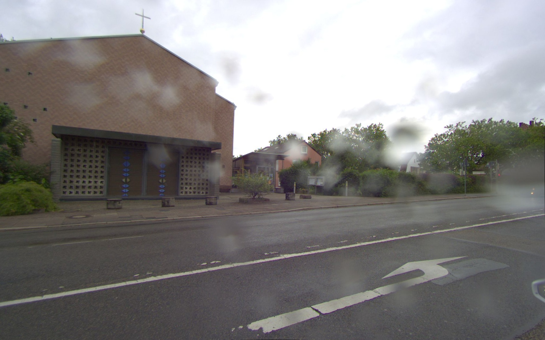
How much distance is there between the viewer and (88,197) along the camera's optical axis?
1584 cm

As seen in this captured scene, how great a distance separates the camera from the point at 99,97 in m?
20.3

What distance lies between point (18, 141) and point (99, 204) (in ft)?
25.4

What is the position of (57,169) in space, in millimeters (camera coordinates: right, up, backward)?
(-11811, 158, -15187)

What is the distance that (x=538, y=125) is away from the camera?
1749 inches

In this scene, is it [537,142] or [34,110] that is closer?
[34,110]

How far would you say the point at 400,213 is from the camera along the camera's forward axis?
1098 centimetres

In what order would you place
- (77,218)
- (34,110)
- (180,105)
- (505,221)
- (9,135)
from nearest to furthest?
(505,221), (77,218), (9,135), (34,110), (180,105)

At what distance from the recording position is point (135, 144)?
18226 mm

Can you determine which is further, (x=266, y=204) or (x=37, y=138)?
(x=37, y=138)

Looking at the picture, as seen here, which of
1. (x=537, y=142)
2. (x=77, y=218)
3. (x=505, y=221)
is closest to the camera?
(x=505, y=221)

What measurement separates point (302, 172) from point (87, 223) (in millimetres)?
22421

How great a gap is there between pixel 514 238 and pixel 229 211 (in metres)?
9.36

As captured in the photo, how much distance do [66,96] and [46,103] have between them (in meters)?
1.22

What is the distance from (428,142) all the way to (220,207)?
55.1m

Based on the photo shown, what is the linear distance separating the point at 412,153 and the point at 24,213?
248 feet

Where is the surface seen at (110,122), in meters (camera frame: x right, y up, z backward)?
(-12.07, 3.51, -20.61)

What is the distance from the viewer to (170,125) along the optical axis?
22.9 m

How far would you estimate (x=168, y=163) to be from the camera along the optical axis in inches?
768

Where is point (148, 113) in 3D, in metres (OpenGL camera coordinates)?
(-9.93, 4.43, -22.00)

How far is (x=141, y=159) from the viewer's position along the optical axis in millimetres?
18536

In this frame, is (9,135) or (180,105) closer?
(9,135)

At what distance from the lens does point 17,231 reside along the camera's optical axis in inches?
304
